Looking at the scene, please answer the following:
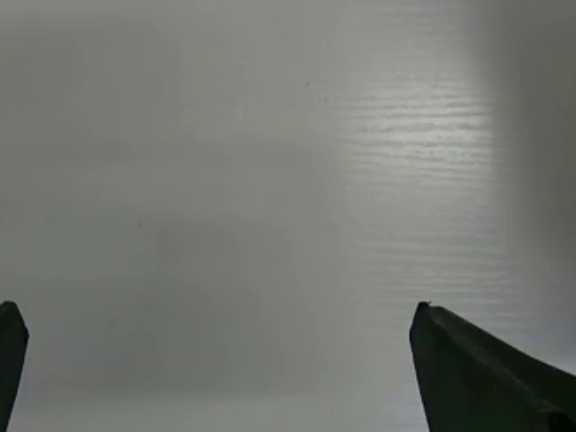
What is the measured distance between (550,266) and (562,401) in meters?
0.17

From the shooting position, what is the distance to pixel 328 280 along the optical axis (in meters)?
0.25

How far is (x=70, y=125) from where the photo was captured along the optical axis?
9.39 inches

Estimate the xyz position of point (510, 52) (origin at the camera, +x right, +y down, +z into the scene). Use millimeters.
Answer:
(76, -56, 239)

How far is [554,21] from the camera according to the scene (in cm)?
23.8

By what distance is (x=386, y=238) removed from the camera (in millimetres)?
248

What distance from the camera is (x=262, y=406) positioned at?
0.26 meters

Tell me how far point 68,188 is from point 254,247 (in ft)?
0.23

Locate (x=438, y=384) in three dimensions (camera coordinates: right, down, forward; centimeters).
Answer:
(2.9, 3.2, 13.2)

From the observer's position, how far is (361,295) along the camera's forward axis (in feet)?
0.82

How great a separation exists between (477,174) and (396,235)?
3.6cm

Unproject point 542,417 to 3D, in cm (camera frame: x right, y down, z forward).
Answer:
(3.2, 2.6, 8.7)

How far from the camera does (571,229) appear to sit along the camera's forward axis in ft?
0.82

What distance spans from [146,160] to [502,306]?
0.14 meters

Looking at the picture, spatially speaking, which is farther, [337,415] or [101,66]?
[337,415]

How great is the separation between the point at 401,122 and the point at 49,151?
12.6 cm

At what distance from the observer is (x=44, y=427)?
25.5 cm

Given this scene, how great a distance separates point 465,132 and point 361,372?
0.10 m

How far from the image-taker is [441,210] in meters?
0.25
